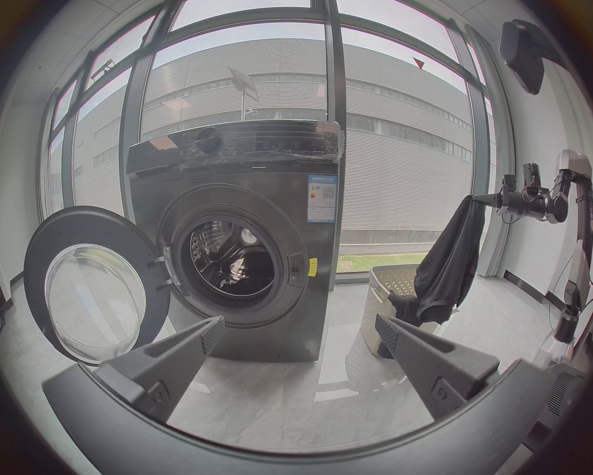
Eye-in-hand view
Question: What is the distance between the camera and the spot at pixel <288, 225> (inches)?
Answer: 15.2 inches.

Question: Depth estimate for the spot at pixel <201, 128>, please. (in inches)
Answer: 11.9 inches.

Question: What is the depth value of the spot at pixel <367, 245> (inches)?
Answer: 44.1 inches.

